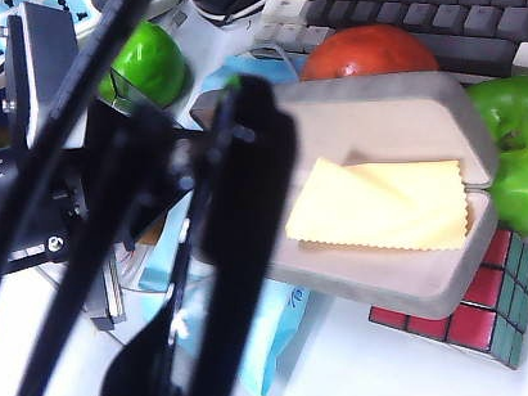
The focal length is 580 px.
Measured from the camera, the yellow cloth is 288 mm away.
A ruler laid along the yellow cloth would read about 81 mm.
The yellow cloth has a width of 42 mm.
